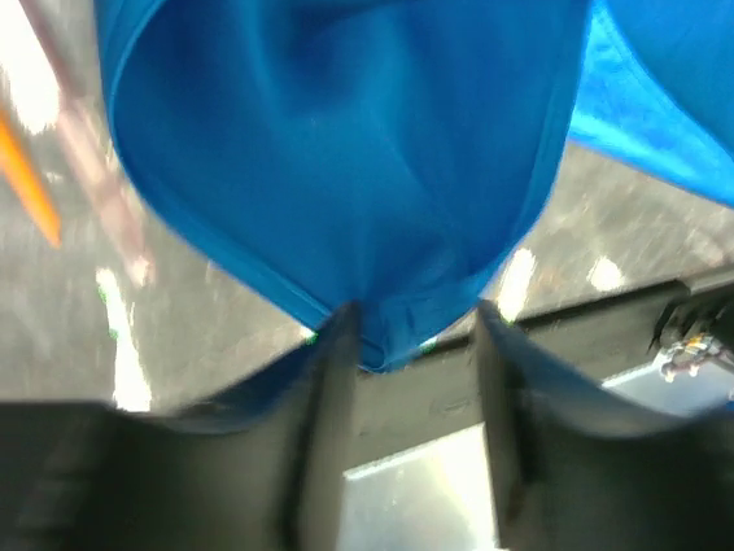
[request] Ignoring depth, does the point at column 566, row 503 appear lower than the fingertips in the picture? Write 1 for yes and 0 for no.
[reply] 1.
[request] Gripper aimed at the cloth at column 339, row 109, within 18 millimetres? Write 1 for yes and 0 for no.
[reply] 0
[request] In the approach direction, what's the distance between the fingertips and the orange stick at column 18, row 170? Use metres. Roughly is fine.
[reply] 0.05 metres more.
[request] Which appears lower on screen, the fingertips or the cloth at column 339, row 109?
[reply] In the camera image, the fingertips appear lower than the cloth at column 339, row 109.
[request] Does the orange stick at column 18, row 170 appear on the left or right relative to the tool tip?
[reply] Left, no doubt.
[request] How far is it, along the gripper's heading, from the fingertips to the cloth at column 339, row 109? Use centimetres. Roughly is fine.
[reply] The cloth at column 339, row 109 is 8 centimetres ahead.
